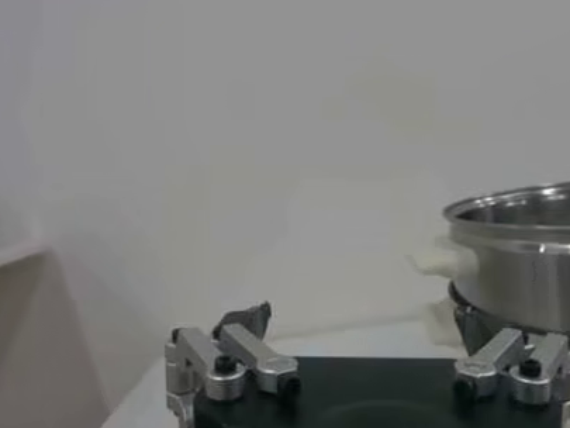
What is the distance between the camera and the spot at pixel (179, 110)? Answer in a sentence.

The spot at pixel (179, 110) has a depth from the camera of 741 mm.

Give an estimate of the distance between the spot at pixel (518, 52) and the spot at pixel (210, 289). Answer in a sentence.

The distance separating the spot at pixel (518, 52) and the spot at pixel (210, 289) is roughly 612 mm.

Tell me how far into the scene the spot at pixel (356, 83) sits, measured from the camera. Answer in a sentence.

The z-distance from the camera to the spot at pixel (356, 83) is 696 mm.

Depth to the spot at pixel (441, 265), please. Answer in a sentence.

Along the camera's viewing axis, the spot at pixel (441, 265) is 352 mm out.

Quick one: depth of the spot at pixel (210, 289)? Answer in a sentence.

From where the picture was taken, the spot at pixel (210, 289) is about 783 mm away.

